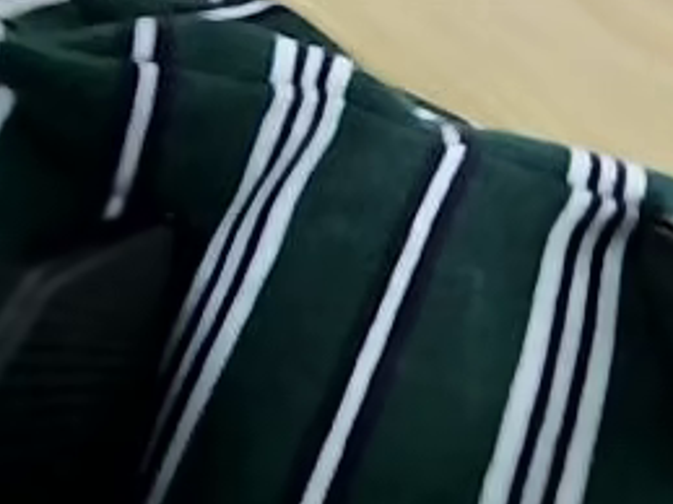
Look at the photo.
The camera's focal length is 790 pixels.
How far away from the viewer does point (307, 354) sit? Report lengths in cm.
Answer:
Roughly 8.6 centimetres.
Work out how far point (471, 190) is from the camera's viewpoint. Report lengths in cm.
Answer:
Maybe 9.6 centimetres.
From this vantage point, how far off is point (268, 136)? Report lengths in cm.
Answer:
About 9.2 centimetres from the camera.
